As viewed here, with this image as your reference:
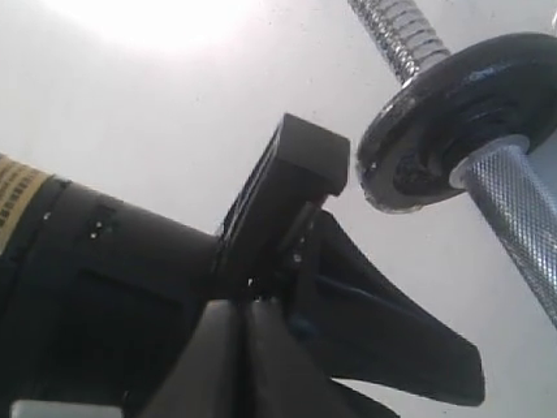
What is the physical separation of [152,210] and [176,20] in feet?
0.479

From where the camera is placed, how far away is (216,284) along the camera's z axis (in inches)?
7.26

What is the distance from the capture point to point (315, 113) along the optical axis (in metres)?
0.393

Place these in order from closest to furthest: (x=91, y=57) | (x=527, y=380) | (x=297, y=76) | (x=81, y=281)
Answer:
1. (x=81, y=281)
2. (x=527, y=380)
3. (x=297, y=76)
4. (x=91, y=57)

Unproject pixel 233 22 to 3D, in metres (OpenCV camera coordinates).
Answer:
(-0.032, -0.131, 0.450)

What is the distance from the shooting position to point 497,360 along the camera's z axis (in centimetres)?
30.3

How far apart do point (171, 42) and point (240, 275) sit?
34.2 cm

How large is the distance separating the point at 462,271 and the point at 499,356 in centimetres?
4.2

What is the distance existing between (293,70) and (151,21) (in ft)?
0.505

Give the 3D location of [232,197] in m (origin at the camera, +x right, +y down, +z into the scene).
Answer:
(-0.031, -0.008, 0.433)

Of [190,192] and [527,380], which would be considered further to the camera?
[190,192]

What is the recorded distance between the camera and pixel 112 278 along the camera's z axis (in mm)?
173

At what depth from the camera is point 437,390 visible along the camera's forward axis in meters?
0.191

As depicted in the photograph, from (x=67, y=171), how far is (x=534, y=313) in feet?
1.364

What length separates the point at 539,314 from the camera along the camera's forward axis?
293 millimetres

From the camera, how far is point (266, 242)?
7.08 inches

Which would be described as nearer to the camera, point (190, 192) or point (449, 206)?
point (449, 206)

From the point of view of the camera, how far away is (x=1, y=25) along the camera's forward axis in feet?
2.245

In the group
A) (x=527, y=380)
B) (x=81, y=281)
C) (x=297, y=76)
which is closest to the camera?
(x=81, y=281)

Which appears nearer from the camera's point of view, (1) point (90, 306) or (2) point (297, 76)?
(1) point (90, 306)

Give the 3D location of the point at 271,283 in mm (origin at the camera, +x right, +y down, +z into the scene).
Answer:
(-2, 22, 188)

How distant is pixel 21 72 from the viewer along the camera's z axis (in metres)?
0.639

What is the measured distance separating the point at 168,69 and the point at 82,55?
0.118m
